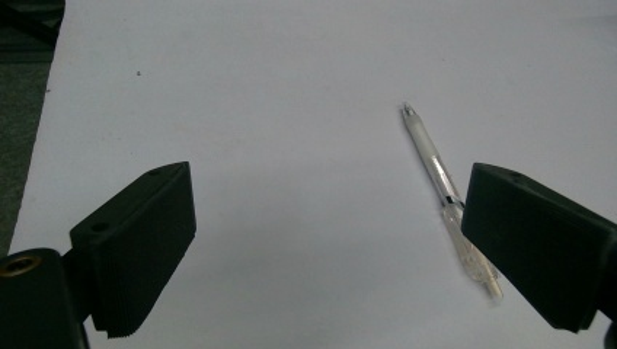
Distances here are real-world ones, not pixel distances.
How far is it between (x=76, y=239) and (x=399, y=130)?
221mm

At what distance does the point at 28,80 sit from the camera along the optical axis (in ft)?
3.149

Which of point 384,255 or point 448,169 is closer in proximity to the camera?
point 384,255

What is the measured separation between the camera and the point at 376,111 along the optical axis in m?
0.250

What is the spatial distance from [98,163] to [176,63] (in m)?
0.100

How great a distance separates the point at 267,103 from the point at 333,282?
0.451 feet

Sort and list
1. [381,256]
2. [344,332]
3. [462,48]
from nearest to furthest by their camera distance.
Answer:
1. [344,332]
2. [381,256]
3. [462,48]

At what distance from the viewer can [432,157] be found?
8.90 inches

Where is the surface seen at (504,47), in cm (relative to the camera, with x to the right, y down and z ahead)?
(19.8, -12.9, 31.7)

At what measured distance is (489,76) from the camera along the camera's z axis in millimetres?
291

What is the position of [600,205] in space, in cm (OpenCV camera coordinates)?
(21.6, 2.3, 23.3)

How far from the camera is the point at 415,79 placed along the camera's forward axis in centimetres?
27.5

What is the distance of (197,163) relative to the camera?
0.675 feet

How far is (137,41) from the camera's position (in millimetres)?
253

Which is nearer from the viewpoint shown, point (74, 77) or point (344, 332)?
point (344, 332)

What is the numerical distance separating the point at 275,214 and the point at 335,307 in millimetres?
64

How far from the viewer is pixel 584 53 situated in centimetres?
33.0
